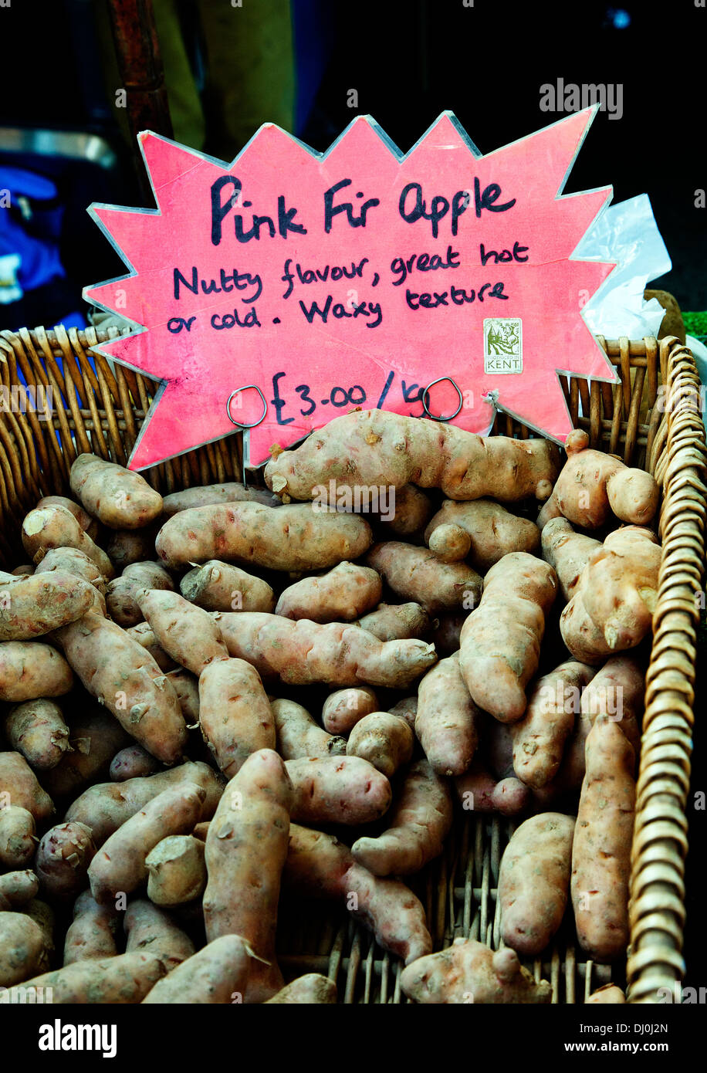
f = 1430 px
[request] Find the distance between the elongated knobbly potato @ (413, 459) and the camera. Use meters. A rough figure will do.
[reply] 0.61 m
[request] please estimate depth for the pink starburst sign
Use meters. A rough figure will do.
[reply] 0.65 m
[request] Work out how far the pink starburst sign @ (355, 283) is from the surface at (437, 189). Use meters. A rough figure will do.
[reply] 0.06 m
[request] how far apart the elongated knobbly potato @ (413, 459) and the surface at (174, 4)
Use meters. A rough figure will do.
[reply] 0.45 m
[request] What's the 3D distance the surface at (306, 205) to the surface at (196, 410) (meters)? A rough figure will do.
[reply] 0.11 m
